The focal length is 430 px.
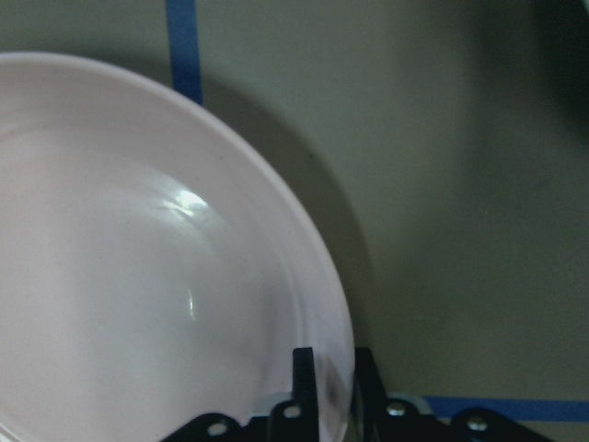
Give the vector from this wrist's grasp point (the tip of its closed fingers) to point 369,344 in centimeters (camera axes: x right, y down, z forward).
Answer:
(1.6, -1.0, 0.4)

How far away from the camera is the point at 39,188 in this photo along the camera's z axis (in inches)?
5.95

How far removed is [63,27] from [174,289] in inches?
3.83

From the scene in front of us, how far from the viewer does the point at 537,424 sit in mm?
168

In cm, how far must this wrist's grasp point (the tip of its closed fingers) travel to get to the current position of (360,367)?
3.1

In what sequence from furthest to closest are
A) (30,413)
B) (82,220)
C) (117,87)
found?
(30,413) → (82,220) → (117,87)

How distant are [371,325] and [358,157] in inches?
2.53

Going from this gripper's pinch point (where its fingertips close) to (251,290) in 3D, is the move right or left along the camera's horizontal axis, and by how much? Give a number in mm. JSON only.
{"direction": "left", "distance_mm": 29}

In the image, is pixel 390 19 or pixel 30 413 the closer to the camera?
pixel 390 19

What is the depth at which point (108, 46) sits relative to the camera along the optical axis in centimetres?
14.3

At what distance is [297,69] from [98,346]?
0.13m

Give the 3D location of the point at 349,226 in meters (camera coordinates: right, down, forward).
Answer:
(0.019, 0.001, 0.152)

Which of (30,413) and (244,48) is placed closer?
(244,48)

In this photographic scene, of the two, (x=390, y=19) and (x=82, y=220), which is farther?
(x=82, y=220)

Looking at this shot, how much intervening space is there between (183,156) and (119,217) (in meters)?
0.04

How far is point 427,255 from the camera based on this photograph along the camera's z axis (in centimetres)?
15.2

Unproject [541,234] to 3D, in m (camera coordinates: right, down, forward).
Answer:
(0.084, 0.004, 0.146)

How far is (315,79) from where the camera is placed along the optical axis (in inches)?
5.49

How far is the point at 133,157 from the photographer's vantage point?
14.4 centimetres

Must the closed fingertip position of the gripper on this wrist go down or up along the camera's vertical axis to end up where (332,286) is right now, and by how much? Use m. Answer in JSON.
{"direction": "up", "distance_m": 0.037}

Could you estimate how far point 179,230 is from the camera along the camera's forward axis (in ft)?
0.50

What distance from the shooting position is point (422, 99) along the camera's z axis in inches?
5.43

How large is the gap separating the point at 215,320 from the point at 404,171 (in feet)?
0.29

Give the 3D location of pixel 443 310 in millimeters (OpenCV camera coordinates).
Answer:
(54, 33, 158)

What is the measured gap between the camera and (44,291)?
6.42 inches

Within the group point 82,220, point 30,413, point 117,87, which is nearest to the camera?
point 117,87

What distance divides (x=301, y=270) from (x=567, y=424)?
12.4 cm
